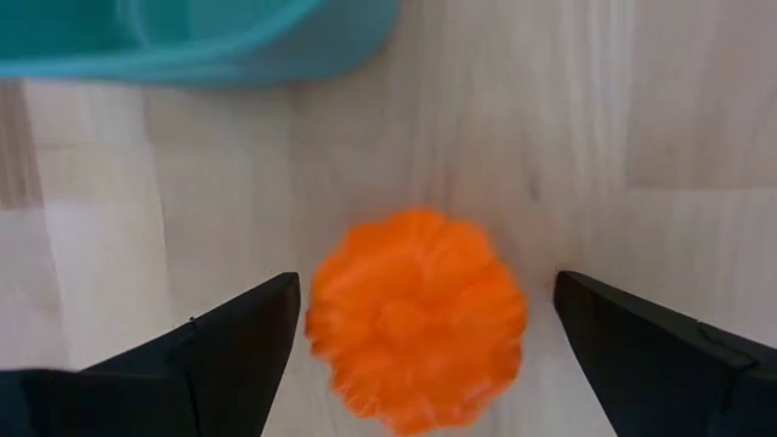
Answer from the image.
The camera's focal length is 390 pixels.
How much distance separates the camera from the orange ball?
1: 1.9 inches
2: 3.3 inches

2

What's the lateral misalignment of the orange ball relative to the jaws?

left: 0.2 inches

